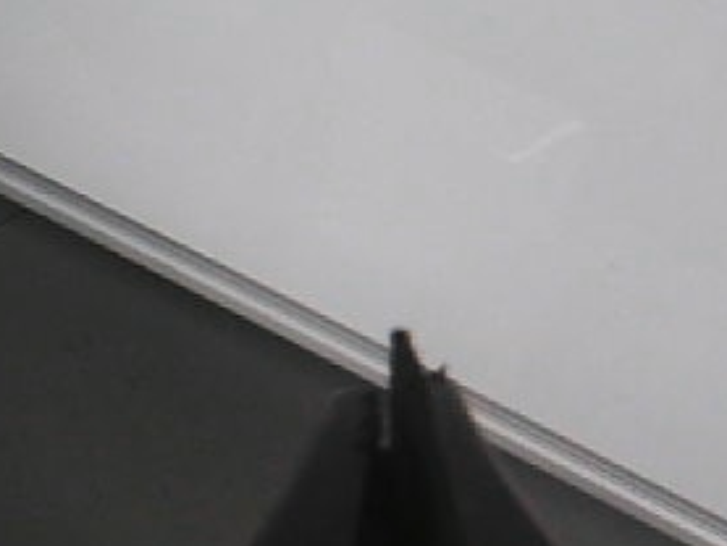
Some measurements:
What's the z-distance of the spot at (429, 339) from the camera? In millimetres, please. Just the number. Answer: 482
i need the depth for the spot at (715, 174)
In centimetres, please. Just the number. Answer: 39.8
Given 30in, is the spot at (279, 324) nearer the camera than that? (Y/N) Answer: Y
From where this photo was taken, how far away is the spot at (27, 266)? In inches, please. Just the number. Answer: 49.5
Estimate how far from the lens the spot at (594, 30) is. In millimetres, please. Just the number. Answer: 388
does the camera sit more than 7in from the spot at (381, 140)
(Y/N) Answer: Y
